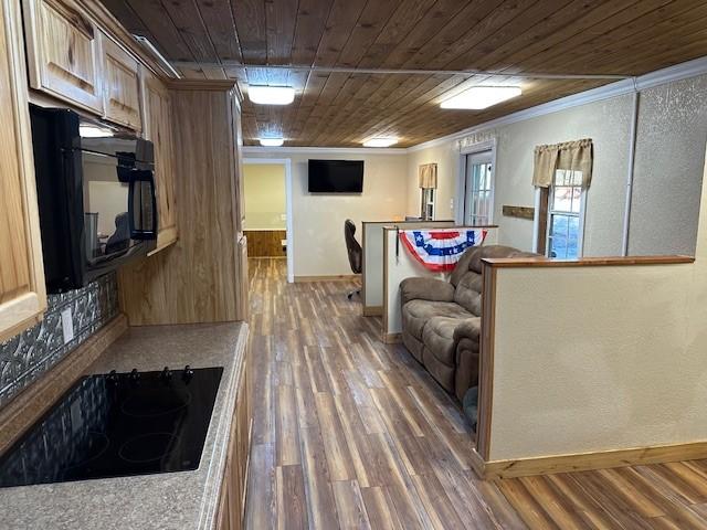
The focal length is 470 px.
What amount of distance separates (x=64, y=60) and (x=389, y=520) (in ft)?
7.25

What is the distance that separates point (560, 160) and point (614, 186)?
638mm

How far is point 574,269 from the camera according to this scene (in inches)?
95.2

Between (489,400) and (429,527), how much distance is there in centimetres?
70

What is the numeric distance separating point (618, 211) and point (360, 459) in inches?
102

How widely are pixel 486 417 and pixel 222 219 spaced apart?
175 cm

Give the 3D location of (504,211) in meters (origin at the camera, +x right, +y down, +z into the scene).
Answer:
(1.64, -0.58, 5.09)

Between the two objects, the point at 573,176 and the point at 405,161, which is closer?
the point at 573,176

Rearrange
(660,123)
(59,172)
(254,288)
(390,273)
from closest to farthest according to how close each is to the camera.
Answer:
(59,172)
(660,123)
(390,273)
(254,288)

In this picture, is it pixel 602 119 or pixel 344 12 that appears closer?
pixel 344 12

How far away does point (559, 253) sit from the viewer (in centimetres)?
431

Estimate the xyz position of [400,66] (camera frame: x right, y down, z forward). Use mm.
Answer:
(282, -1191, 2812)

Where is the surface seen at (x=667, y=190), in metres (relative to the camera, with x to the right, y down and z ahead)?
(2.05, -0.49, 3.06)

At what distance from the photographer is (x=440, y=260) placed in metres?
4.77

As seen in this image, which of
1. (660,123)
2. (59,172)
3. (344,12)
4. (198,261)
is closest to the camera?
(59,172)

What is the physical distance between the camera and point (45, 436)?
4.47 ft

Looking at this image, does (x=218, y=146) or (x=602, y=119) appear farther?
(x=602, y=119)

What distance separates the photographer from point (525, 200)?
4645mm

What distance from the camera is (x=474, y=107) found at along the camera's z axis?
392 centimetres

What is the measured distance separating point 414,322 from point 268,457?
186 cm

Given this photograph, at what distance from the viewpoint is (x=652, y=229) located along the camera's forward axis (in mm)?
3199

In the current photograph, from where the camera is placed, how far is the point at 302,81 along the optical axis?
319 cm

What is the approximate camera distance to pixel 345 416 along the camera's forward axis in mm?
3270
